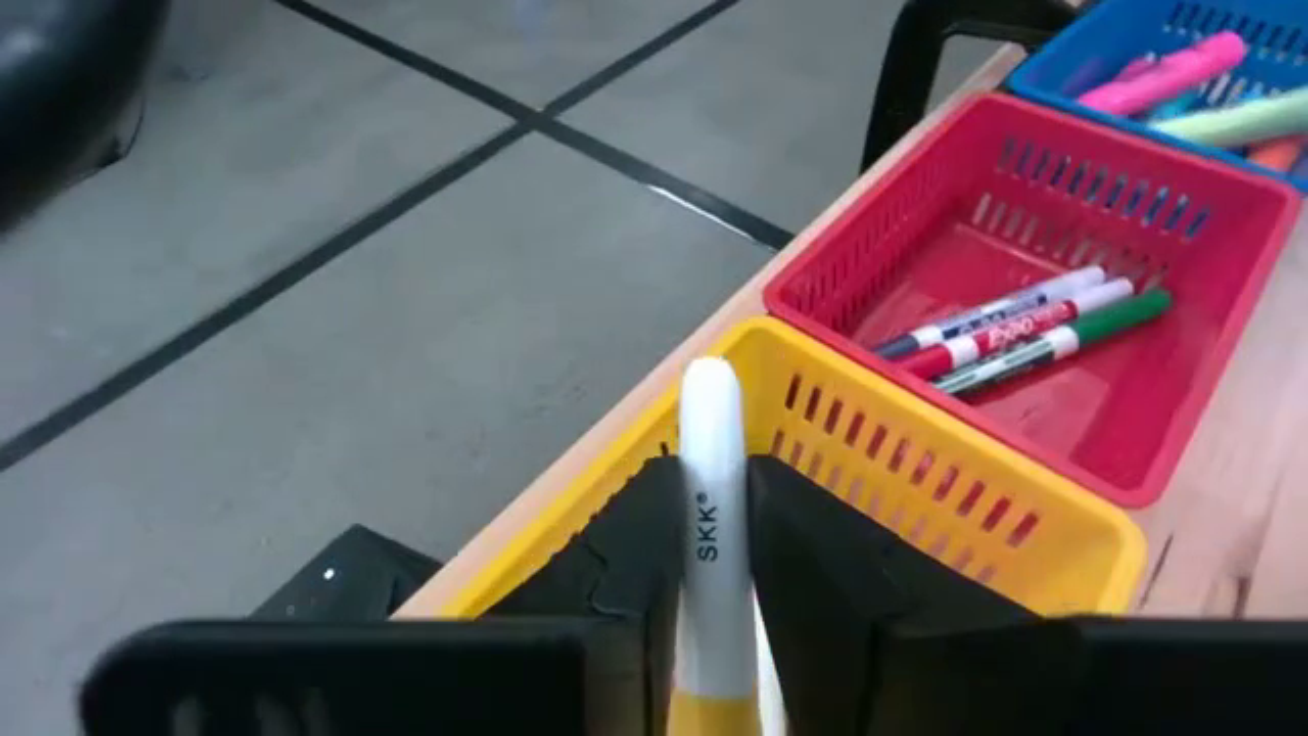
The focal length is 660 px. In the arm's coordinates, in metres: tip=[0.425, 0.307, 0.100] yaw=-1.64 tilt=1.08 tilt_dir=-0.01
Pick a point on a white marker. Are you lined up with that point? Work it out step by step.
White marker: pixel (710, 461)
Where the gripper would land, going straight down: (719, 489)
Offset right in the picture ~ -0.001 m
Offset up in the picture ~ -0.001 m
Picture right, in the arm's axes = (cos(yaw), sin(yaw)) = (cos(-1.64), sin(-1.64)) = (-0.069, -0.998)
Picture up, in the arm's axes = (-sin(yaw), cos(yaw)) = (0.998, -0.069)
Move = offset right * picture right + offset up * picture up = -0.001 * (-0.069, -0.998) + (-0.001) * (0.998, -0.069) = (-0.001, 0.001) m
Goal = tip + move = (0.425, 0.307) + (-0.001, 0.001) = (0.424, 0.308) m
Length of the move = sqrt((-0.001)**2 + 0.001**2) = 0.001 m
Lined up (within 0.02 m)? 0.001 < 0.02, so yes
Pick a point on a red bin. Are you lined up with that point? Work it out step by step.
Red bin: pixel (1045, 403)
Where the gripper would land, going straight down: (719, 489)
Offset right in the picture ~ 0.118 m
Offset up in the picture ~ 0.090 m
Picture right, in the arm's axes = (cos(yaw), sin(yaw)) = (cos(-1.64), sin(-1.64)) = (-0.069, -0.998)
Picture up, in the arm's axes = (-sin(yaw), cos(yaw)) = (0.998, -0.069)
Move = offset right * picture right + offset up * picture up = 0.118 * (-0.069, -0.998) + 0.090 * (0.998, -0.069) = (0.082, -0.124) m
Goal = tip + move = (0.425, 0.307) + (0.082, -0.124) = (0.507, 0.183) m
Length of the move = sqrt(0.082**2 + (-0.124)**2) = 0.149 m
Lined up (within 0.02 m)? 0.149 >= 0.02, so no
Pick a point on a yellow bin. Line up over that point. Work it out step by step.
Yellow bin: pixel (930, 481)
Where the gripper would land, going straight down: (719, 489)
Offset right in the picture ~ 0.057 m
Offset up in the picture ~ 0.040 m
Picture right, in the arm's axes = (cos(yaw), sin(yaw)) = (cos(-1.64), sin(-1.64)) = (-0.069, -0.998)
Picture up, in the arm's axes = (-sin(yaw), cos(yaw)) = (0.998, -0.069)
Move = offset right * picture right + offset up * picture up = 0.057 * (-0.069, -0.998) + 0.040 * (0.998, -0.069) = (0.036, -0.060) m
Goal = tip + move = (0.425, 0.307) + (0.036, -0.060) = (0.461, 0.247) m
Length of the move = sqrt(0.036**2 + (-0.060)**2) = 0.070 m
Lined up before moving (within 0.02 m)? 0.070 >= 0.02, so no
